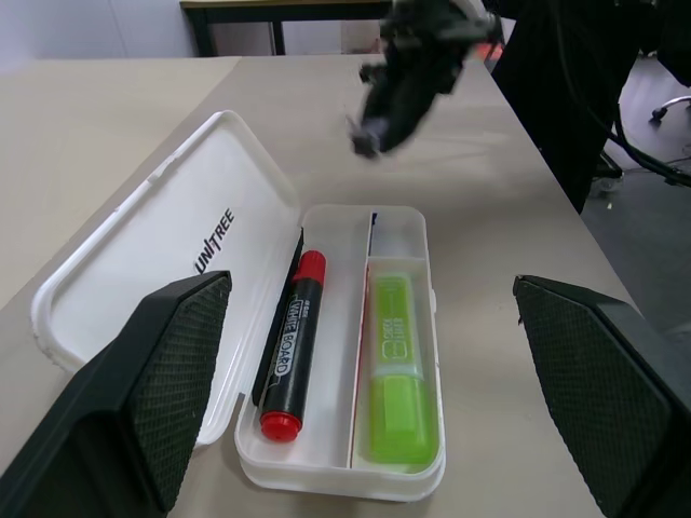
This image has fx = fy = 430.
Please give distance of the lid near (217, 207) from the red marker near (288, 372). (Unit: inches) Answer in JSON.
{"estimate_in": 3.5}

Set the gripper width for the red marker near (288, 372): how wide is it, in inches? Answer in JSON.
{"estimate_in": 0.7}

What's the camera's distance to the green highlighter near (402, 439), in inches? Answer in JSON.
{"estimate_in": 6.6}

